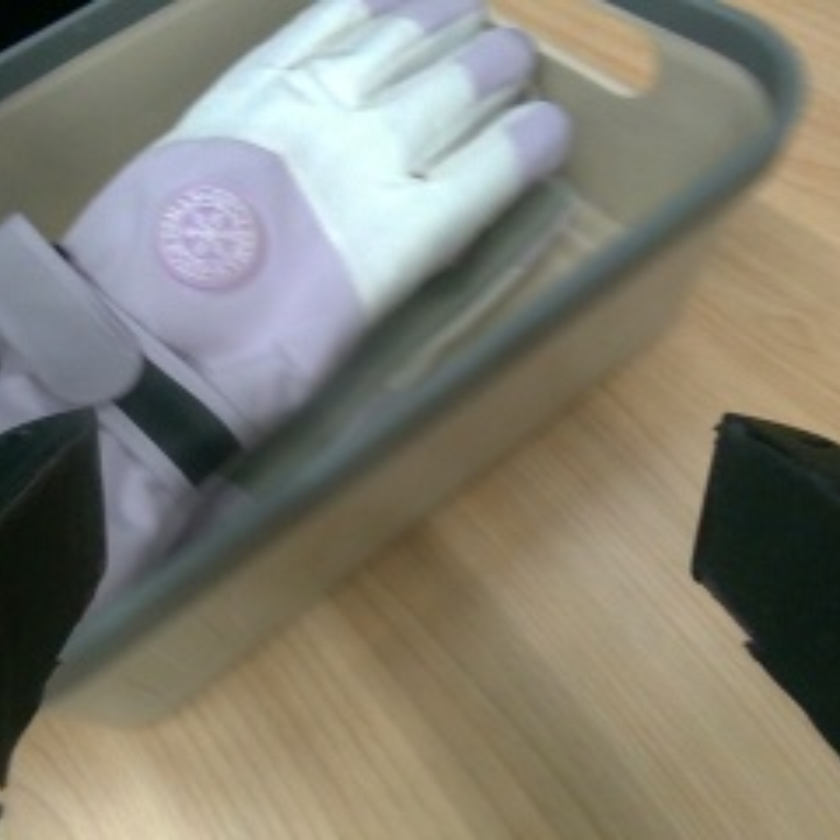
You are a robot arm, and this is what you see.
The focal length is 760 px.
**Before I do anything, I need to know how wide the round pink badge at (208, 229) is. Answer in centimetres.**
2.8 cm

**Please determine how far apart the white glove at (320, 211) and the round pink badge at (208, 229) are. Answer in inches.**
1.3 in

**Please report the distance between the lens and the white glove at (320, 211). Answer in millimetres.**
217 mm

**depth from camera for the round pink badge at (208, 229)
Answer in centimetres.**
21.1 cm

